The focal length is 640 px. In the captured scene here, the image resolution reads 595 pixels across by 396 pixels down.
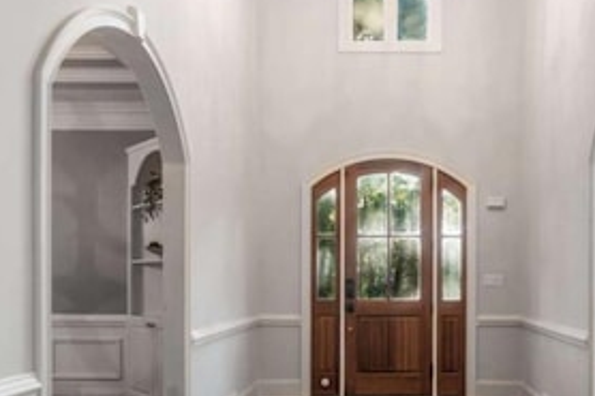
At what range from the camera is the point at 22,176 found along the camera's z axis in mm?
2515

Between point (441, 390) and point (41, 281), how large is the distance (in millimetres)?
4563

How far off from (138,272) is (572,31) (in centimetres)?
416

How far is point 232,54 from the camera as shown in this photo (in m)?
5.66

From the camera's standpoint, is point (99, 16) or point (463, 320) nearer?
point (99, 16)

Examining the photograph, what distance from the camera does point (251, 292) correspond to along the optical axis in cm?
618

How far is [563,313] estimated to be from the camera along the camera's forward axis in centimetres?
455

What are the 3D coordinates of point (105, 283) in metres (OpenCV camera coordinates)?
(-1.73, 0.83, 6.21)

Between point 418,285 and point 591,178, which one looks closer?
point 591,178

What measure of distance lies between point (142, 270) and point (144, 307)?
337 mm

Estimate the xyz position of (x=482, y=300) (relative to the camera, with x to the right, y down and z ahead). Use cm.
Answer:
(185, 102, 613)

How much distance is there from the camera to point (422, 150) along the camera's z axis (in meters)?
6.44

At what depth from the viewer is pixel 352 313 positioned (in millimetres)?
6342

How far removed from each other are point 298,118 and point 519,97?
7.23ft

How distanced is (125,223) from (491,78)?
3801 mm

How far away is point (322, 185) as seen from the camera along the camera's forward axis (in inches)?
259

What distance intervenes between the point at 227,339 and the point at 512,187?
3.15 meters

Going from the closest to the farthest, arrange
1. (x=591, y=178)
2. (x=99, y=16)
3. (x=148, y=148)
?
1. (x=99, y=16)
2. (x=591, y=178)
3. (x=148, y=148)

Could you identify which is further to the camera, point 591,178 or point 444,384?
point 444,384

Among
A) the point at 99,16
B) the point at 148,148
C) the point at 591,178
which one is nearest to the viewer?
the point at 99,16

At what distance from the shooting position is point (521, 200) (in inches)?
241

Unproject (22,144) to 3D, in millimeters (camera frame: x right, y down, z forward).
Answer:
(-965, -171, 2527)

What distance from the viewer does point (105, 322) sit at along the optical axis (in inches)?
240
